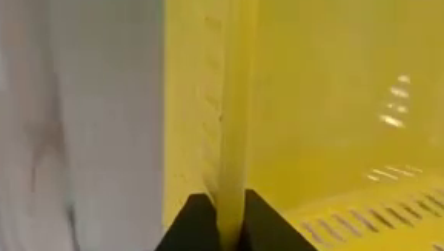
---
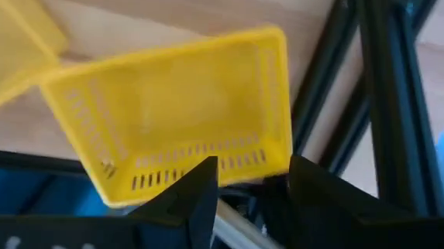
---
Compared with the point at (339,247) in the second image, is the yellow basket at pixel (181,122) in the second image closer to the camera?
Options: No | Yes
No

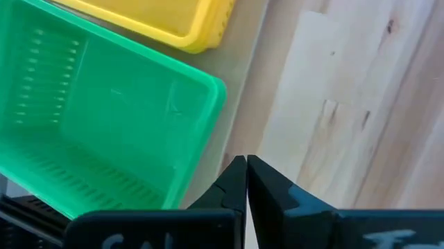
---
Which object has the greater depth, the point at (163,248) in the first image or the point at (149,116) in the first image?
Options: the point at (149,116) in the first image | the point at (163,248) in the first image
the point at (149,116) in the first image

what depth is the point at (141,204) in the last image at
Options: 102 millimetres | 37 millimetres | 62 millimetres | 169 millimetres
169 millimetres

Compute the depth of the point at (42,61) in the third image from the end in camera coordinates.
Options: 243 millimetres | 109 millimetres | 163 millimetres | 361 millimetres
243 millimetres

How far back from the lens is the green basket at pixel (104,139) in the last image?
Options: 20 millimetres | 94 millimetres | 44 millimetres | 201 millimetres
201 millimetres

